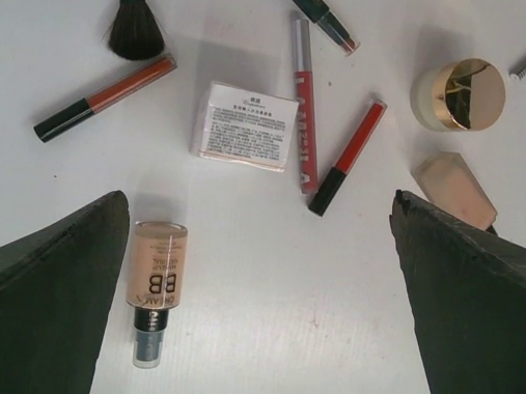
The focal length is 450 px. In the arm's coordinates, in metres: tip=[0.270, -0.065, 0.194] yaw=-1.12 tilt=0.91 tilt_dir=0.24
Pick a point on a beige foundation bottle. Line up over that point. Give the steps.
Beige foundation bottle: at (159, 237)
Going straight down, the gripper lands at: (197, 172)
Offset right in the image ≈ -0.029 m
Offset up in the image ≈ -0.042 m
Image right, in the arm's axes = (cos(yaw), sin(yaw)) = (cos(-1.12), sin(-1.12)) = (0.436, -0.900)
Image up, in the arm's axes = (-sin(yaw), cos(yaw)) = (0.900, 0.436)
Move = offset right * image right + offset up * image up = -0.029 * (0.436, -0.900) + (-0.042) * (0.900, 0.436) = (-0.050, 0.008) m
Target = tip + move = (0.270, -0.065) + (-0.050, 0.008) = (0.220, -0.057) m
Length of the move = sqrt((-0.050)^2 + 0.008^2) = 0.051 m
Already lined up (within 0.02 m)? 0.051 >= 0.02, so no
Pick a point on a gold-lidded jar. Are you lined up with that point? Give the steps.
Gold-lidded jar: at (458, 99)
Going straight down, the gripper lands at: (197, 172)
Offset right in the image ≈ 0.190 m
Offset up in the image ≈ 0.053 m
Image right, in the arm's axes = (cos(yaw), sin(yaw)) = (cos(-1.12), sin(-1.12)) = (0.436, -0.900)
Image up, in the arm's axes = (-sin(yaw), cos(yaw)) = (0.900, 0.436)
Move = offset right * image right + offset up * image up = 0.190 * (0.436, -0.900) + 0.053 * (0.900, 0.436) = (0.131, -0.148) m
Target = tip + move = (0.270, -0.065) + (0.131, -0.148) = (0.401, -0.213) m
Length of the move = sqrt(0.131^2 + (-0.148)^2) = 0.198 m
Lined up (within 0.02 m)? 0.198 >= 0.02, so no
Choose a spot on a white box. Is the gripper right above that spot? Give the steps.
White box: at (244, 127)
Going straight down, the gripper lands at: (197, 172)
Offset right in the image ≈ 0.023 m
Offset up in the image ≈ 0.031 m
Image right, in the arm's axes = (cos(yaw), sin(yaw)) = (cos(-1.12), sin(-1.12)) = (0.436, -0.900)
Image up, in the arm's axes = (-sin(yaw), cos(yaw)) = (0.900, 0.436)
Move = offset right * image right + offset up * image up = 0.023 * (0.436, -0.900) + 0.031 * (0.900, 0.436) = (0.038, -0.007) m
Target = tip + move = (0.270, -0.065) + (0.038, -0.007) = (0.308, -0.072) m
Length of the move = sqrt(0.038^2 + (-0.007)^2) = 0.039 m
Lined up (within 0.02 m)? 0.039 >= 0.02, so no
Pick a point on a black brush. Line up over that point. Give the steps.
Black brush: at (134, 35)
Going straight down, the gripper lands at: (197, 172)
Offset right in the image ≈ -0.044 m
Offset up in the image ≈ 0.093 m
Image right, in the arm's axes = (cos(yaw), sin(yaw)) = (cos(-1.12), sin(-1.12)) = (0.436, -0.900)
Image up, in the arm's axes = (-sin(yaw), cos(yaw)) = (0.900, 0.436)
Move = offset right * image right + offset up * image up = -0.044 * (0.436, -0.900) + 0.093 * (0.900, 0.436) = (0.065, 0.080) m
Target = tip + move = (0.270, -0.065) + (0.065, 0.080) = (0.335, 0.015) m
Length of the move = sqrt(0.065^2 + 0.080^2) = 0.103 m
Already lined up (within 0.02 m)? 0.103 >= 0.02, so no
